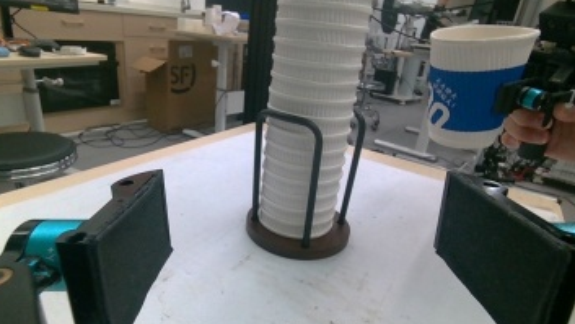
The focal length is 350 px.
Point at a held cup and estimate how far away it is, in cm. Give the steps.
Location: (474, 82)
Edges: (476, 150), (485, 25)
Size in the image = √((485 - 476)² + (150 - 25)²) = 125 px
Actual size ≈ 11.1 cm
Depth = focal length × actual size / size in the image = 350 × 11.1 / 125 = 31.1 cm
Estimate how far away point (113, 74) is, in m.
2.593
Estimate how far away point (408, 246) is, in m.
0.365
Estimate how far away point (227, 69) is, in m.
2.244
